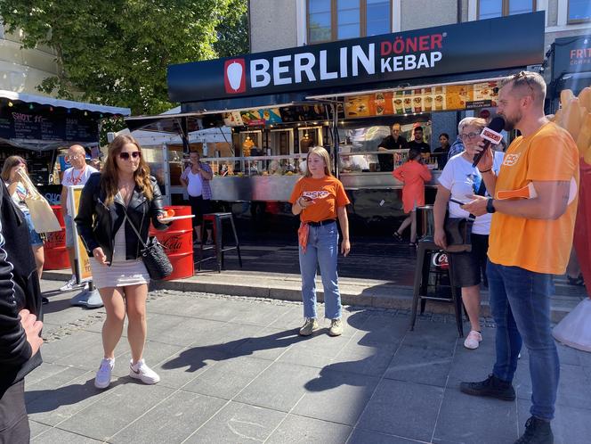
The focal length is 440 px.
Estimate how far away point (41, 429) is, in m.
2.943
